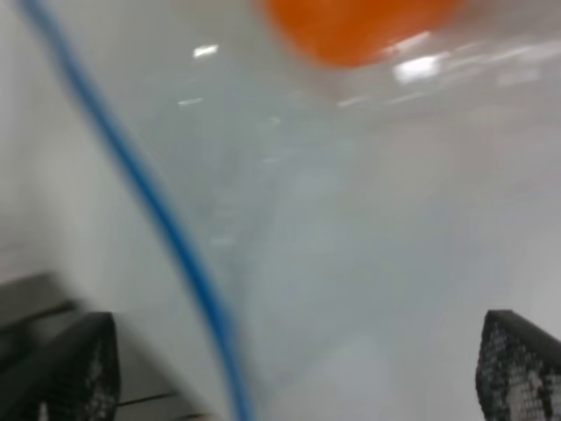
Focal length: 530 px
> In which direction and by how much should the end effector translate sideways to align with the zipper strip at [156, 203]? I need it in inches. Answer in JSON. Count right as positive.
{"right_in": -3.9}
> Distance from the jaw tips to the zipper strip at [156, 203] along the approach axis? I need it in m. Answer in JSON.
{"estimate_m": 0.285}
